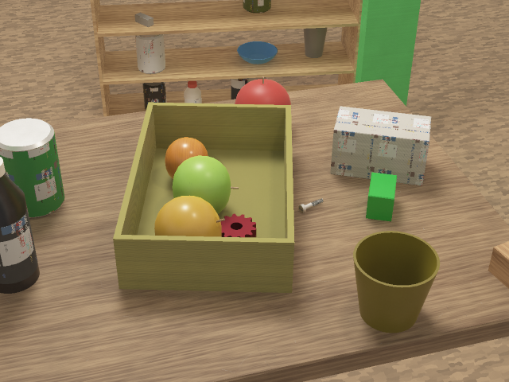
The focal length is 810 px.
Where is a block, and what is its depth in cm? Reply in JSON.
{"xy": [381, 196], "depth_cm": 102.2}
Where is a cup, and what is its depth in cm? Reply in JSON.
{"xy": [394, 268], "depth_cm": 91.6}
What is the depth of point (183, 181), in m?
0.99
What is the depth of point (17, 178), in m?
1.00
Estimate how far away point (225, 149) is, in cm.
116.8
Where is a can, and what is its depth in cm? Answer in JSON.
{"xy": [33, 164], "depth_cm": 99.0}
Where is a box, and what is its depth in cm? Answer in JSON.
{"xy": [380, 144], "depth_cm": 108.1}
